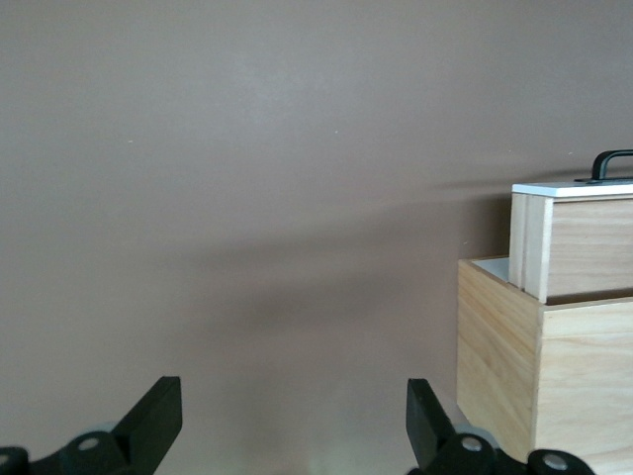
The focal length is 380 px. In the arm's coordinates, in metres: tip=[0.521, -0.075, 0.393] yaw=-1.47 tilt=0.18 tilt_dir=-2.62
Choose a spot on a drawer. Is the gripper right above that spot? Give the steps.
Drawer: at (584, 243)
Going straight down, the gripper lands at: (291, 217)
Error right in the picture ≈ 0.346 m
Error up in the picture ≈ -0.019 m
Picture right, in the arm's axes = (cos(yaw), sin(yaw)) = (cos(-1.47), sin(-1.47)) = (0.101, -0.995)
Picture up, in the arm's axes = (-sin(yaw), cos(yaw)) = (0.995, 0.101)
Move = error right * picture right + error up * picture up = 0.346 * (0.101, -0.995) + (-0.019) * (0.995, 0.101) = (0.016, -0.346) m
Goal = tip + move = (0.521, -0.075) + (0.016, -0.346) = (0.537, -0.421) m
Distance to move = sqrt(0.016^2 + (-0.346)^2) = 0.346 m
Lined up (within 0.02 m)? 0.346 >= 0.02, so no
